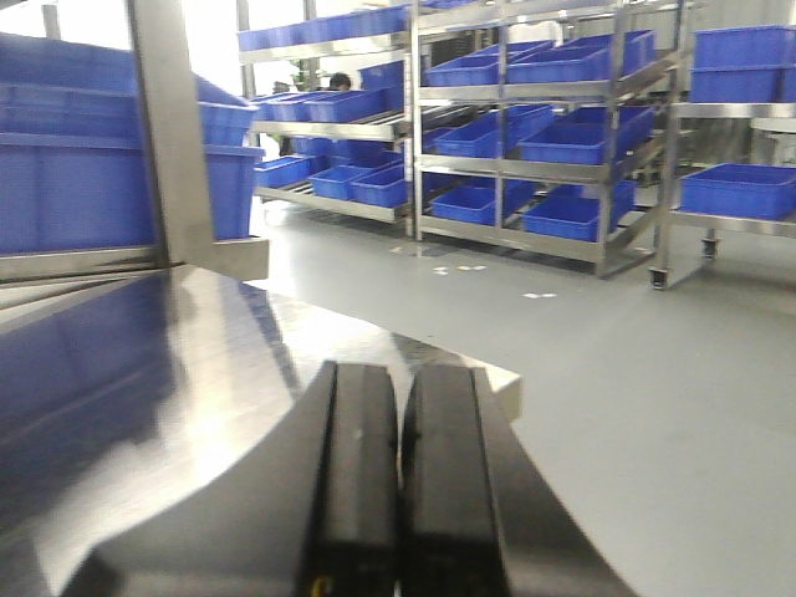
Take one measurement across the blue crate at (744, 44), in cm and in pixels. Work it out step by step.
True span ≈ 14.6 cm
Edges: (744, 27), (745, 66)
Apparent span = √((745 − 744)² + (66 − 27)²) = 39 px
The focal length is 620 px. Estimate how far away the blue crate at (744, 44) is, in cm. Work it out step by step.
Depth = focal length × true span ÷ apparent span = 620 × 14.6 ÷ 39 = 232.1 cm
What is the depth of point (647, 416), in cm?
183.3
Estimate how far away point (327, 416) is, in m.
0.102
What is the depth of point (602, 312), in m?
2.575
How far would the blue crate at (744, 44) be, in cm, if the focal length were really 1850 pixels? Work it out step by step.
Depth = focal length × true span ÷ apparent span = 1850 × 14.6 ÷ 39 = 692.6 cm
